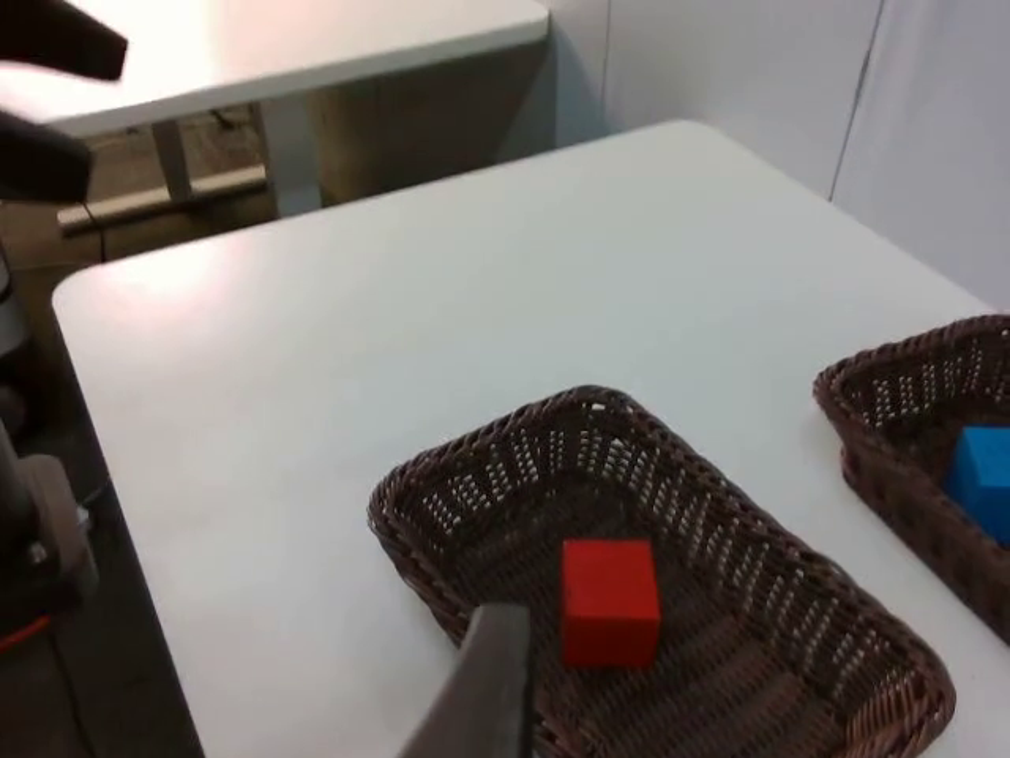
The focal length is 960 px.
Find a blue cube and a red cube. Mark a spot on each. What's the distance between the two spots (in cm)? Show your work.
Blue cube: at (982, 479), depth ≈ 56.9 cm
Red cube: at (608, 599), depth ≈ 50.6 cm
Difference across the image ≈ 23.3 cm
Depth difference = 56.9 − 50.6 = 6.3 cm
Straight-line distance = √(difference across the image² + depth difference²) = √(23.3² + 6.3²) = 24.1 cm
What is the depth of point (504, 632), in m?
0.10
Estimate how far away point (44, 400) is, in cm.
184.5
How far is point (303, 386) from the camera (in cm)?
72.3
